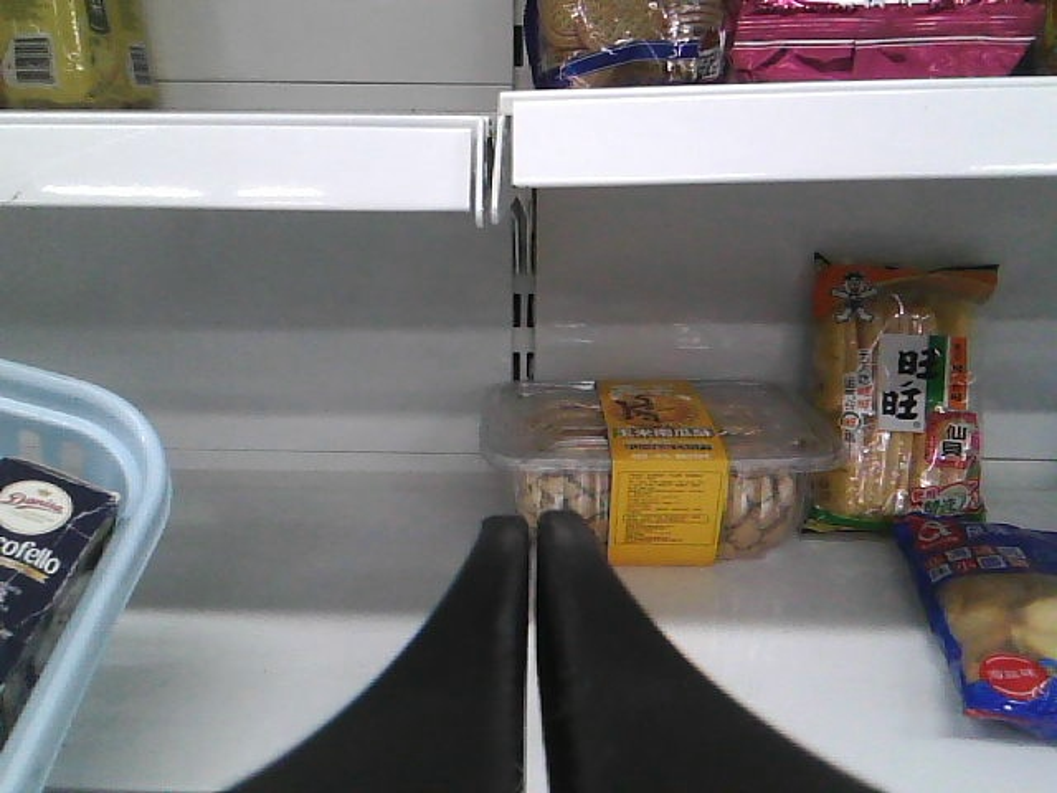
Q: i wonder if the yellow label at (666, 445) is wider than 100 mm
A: nope
